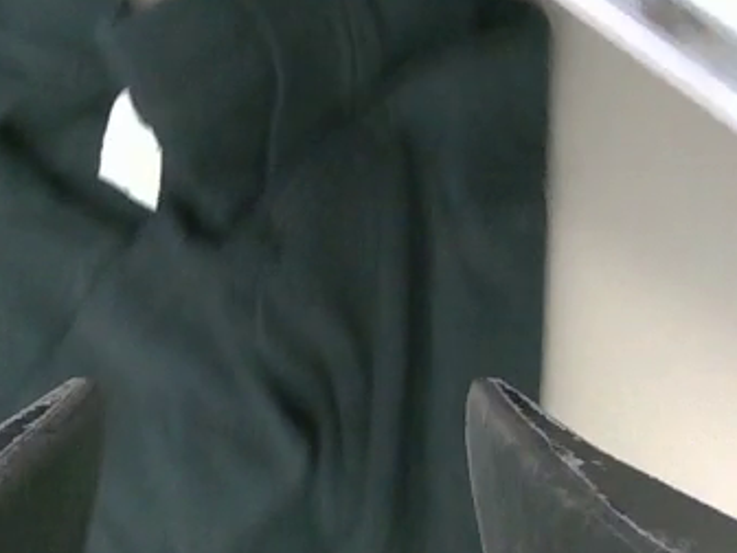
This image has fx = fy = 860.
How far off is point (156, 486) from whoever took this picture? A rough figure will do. 11 in.
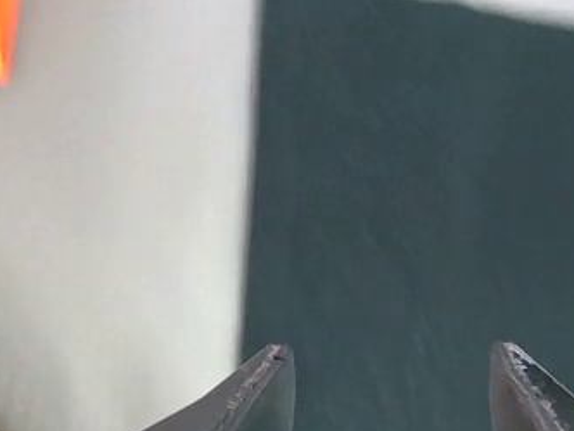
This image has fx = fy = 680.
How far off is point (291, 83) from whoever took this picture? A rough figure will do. 13 in.
